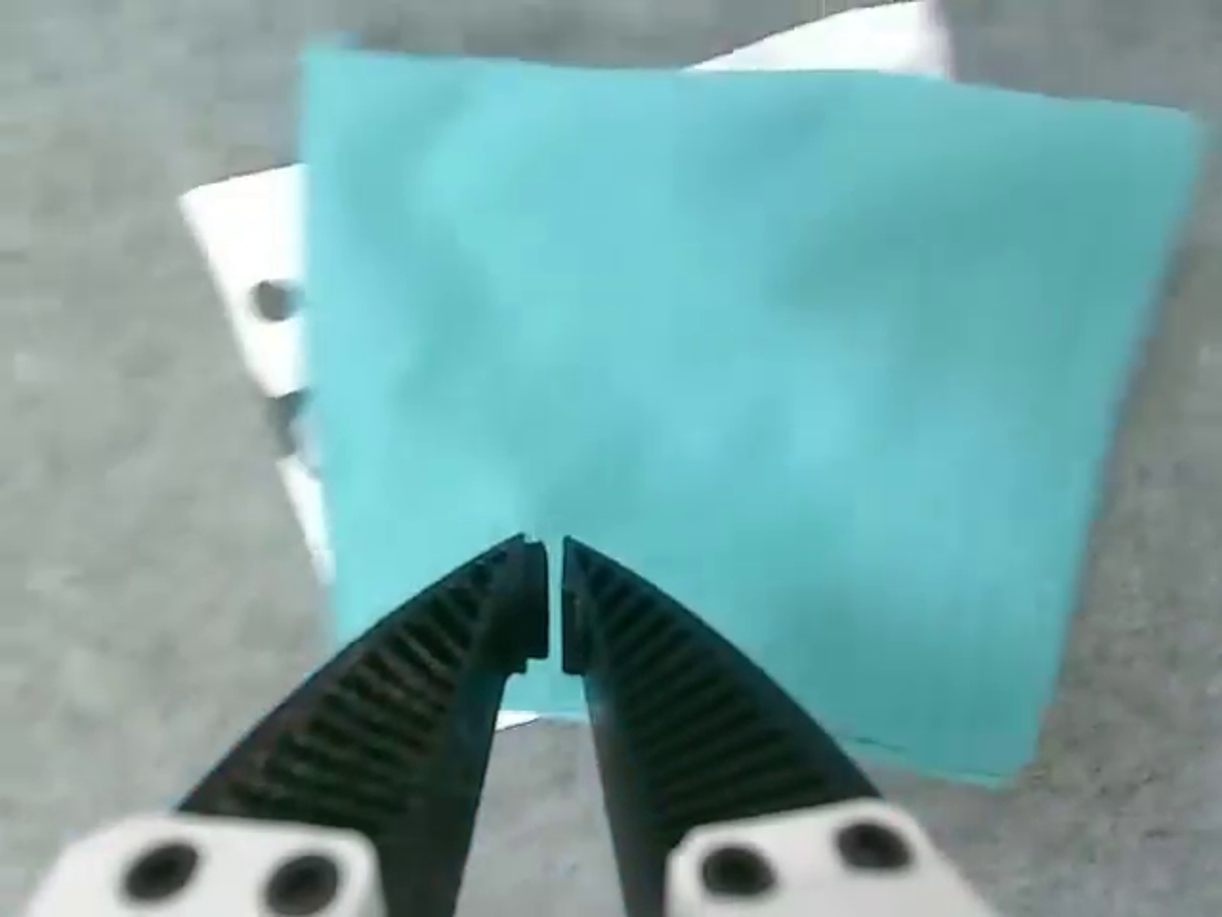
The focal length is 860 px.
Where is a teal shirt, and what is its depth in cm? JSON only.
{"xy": [726, 365], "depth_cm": 18.2}
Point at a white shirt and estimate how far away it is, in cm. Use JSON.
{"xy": [251, 316], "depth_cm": 19.9}
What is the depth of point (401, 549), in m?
0.189
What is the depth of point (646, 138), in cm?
17.1
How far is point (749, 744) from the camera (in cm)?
9.2
